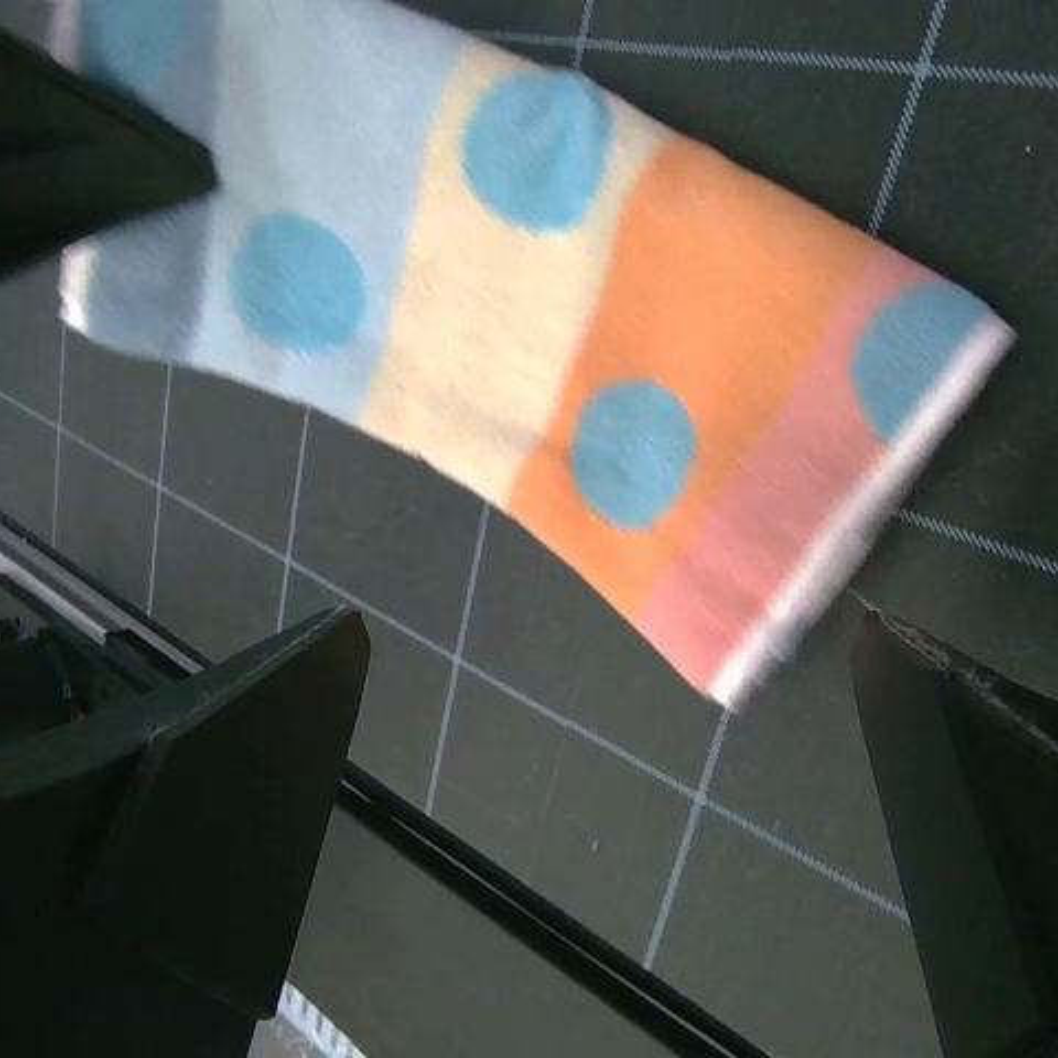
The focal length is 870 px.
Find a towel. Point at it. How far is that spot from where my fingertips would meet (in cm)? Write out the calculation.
Where the fingertips would meet: at (604, 632), depth: about 14.9 cm
Towel: at (452, 252), depth: about 25.4 cm
Ahead = object depth - fingertip depth = 25.4 - 14.9 = 10.5 cm
Right of the fingertips: about -4.7 cm
Down from the fingertips: about -9.9 cm
Distance = sqrt(ahead^2 + right^2 + down^2) = sqrt(10.5^2 + (-4.7)^2 + (-9.9)^2) = 15.2 cm
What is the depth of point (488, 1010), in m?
0.339
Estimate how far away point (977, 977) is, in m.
0.100
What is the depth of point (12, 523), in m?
0.527
